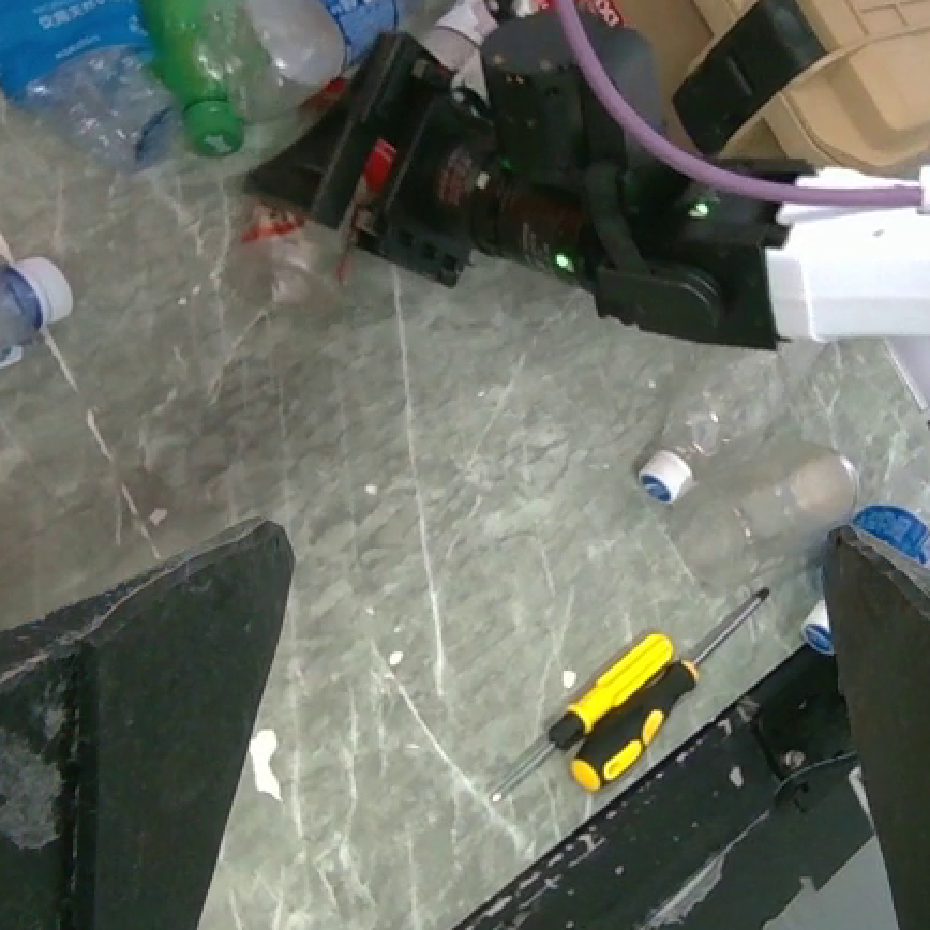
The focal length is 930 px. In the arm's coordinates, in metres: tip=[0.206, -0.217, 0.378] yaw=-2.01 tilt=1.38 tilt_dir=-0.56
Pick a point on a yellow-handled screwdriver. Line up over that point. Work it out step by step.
Yellow-handled screwdriver: at (616, 742)
Spot straight below the gripper: (176, 758)
Error right in the picture ~ 0.224 m
Error up in the picture ~ 0.022 m
Picture right, in the arm's axes = (cos(yaw), sin(yaw)) = (cos(-2.01), sin(-2.01)) = (-0.425, -0.905)
Picture up, in the arm's axes = (-sin(yaw), cos(yaw)) = (0.905, -0.425)
Move = error right * picture right + error up * picture up = 0.224 * (-0.425, -0.905) + 0.022 * (0.905, -0.425) = (-0.075, -0.212) m
New position = tip + move = (0.206, -0.217) + (-0.075, -0.212) = (0.131, -0.429) m
Length of the move = sqrt((-0.075)**2 + (-0.212)**2) = 0.225 m
Lined up already (within 0.02 m)? 0.225 >= 0.02, so no
